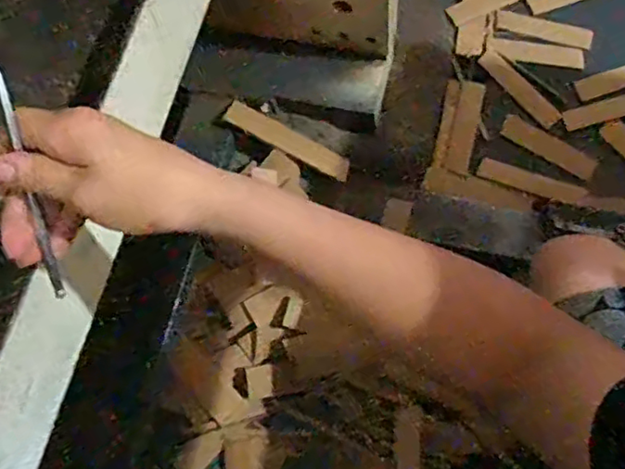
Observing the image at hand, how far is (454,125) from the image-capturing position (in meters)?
0.93

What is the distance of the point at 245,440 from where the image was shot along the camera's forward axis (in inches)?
33.72

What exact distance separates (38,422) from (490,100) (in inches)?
29.68

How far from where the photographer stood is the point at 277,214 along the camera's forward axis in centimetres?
35.9

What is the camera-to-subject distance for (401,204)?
88.7 cm

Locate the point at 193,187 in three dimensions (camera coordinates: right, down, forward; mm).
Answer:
(-66, -27, 346)

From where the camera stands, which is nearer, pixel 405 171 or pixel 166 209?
pixel 166 209

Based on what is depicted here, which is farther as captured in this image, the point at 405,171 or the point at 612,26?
the point at 612,26

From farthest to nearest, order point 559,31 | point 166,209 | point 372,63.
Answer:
1. point 559,31
2. point 372,63
3. point 166,209

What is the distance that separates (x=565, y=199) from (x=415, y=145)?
0.762 feet

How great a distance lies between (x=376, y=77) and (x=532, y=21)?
33.7 cm

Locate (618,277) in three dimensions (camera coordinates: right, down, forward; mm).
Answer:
(292, 41, 569)

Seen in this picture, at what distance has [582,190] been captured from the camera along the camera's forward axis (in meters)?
0.89

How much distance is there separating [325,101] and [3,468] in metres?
0.57

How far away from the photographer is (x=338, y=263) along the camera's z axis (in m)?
0.36

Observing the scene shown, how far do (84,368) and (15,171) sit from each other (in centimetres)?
55.3

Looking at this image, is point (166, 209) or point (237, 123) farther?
point (237, 123)

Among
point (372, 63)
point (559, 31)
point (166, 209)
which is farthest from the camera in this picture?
point (559, 31)

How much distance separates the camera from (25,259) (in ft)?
1.19

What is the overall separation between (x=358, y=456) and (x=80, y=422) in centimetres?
36.0

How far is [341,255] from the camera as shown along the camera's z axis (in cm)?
36.6

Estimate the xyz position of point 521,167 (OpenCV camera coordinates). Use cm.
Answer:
(31.7, -10.2, 90.2)

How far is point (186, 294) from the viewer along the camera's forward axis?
86.0 cm
